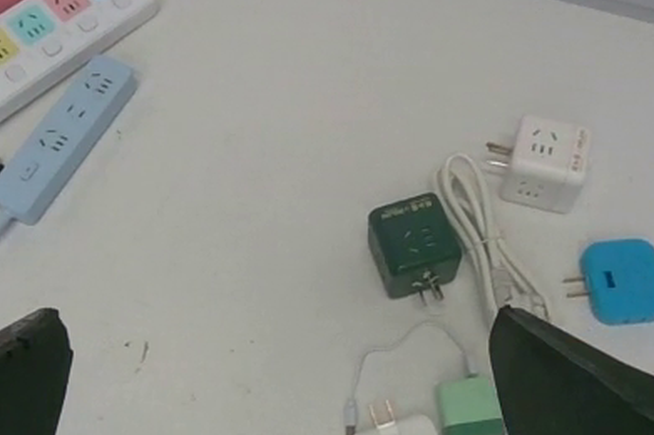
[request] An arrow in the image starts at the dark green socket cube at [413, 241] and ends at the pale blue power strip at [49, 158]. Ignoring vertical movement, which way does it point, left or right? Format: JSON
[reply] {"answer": "left"}
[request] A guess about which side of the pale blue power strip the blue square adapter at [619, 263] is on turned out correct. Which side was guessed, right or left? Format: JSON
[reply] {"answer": "right"}
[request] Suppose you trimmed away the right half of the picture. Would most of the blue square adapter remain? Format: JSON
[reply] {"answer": "no"}
